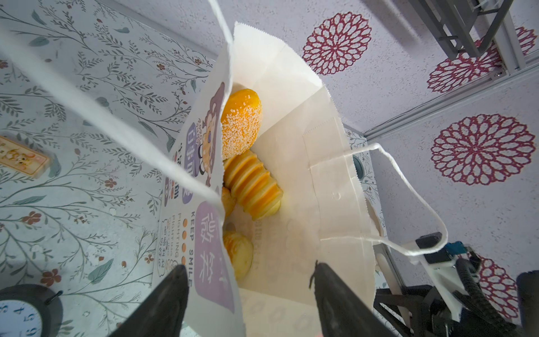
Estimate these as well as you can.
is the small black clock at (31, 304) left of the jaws yes
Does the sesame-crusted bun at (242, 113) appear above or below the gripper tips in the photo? above
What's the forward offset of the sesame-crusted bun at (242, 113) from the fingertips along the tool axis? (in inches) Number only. 5.5
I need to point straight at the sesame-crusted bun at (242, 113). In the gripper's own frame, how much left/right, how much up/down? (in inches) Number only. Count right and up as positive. (-0.4, 1.8)
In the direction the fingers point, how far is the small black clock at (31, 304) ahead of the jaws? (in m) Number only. 0.060
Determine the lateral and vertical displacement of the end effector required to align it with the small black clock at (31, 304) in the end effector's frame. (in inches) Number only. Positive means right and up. (-9.4, -5.1)
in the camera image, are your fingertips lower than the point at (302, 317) no
